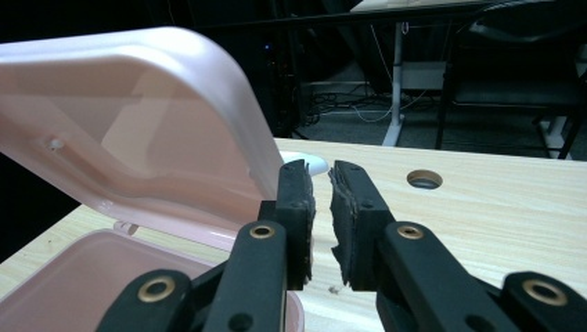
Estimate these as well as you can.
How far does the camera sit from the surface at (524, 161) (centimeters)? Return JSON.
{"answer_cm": 44.7}
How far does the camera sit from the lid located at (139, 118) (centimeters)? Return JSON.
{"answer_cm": 17.3}
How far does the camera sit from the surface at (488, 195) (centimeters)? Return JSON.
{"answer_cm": 40.1}
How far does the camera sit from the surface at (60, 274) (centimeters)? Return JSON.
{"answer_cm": 24.7}
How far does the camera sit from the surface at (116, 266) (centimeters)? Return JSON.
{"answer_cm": 27.5}
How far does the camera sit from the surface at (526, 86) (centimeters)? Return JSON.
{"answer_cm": 105.5}
